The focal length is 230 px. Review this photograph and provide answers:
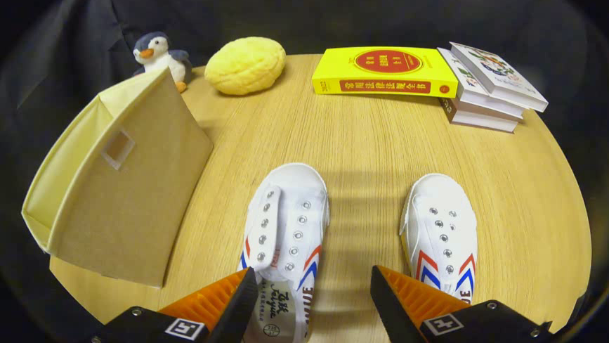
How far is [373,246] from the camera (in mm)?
227

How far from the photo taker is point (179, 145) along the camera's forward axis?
0.268 metres

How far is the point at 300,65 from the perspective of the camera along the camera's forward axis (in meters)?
0.524

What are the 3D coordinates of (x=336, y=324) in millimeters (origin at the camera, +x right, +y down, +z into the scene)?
(30, 167, 173)

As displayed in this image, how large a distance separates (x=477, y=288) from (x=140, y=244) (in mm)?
373

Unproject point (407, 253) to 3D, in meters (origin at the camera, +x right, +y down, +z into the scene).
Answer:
(0.099, 0.090, 0.194)

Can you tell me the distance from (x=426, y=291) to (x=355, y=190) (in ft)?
0.618

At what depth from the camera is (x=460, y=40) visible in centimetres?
43.1

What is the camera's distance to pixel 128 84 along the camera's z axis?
8.88 inches

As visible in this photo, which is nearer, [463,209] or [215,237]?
[463,209]

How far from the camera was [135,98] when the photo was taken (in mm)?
177

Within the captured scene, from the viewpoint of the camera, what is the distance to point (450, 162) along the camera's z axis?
0.942 feet

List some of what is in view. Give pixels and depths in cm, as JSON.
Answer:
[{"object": "yellow book", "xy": [386, 70], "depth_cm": 35.9}, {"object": "penguin toy", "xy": [157, 56], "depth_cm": 40.8}, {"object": "yellow bun-shaped cushion", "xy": [244, 65], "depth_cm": 37.6}, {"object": "storage box", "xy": [124, 188], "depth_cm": 17.8}, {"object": "wooden table", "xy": [374, 148], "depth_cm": 32.0}]

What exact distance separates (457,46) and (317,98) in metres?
0.382

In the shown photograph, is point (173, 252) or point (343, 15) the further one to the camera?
point (343, 15)

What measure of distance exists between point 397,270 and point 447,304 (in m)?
0.135

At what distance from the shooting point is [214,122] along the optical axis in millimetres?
407

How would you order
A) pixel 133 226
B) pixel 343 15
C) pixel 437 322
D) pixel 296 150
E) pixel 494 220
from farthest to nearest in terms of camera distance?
pixel 343 15 → pixel 296 150 → pixel 494 220 → pixel 133 226 → pixel 437 322
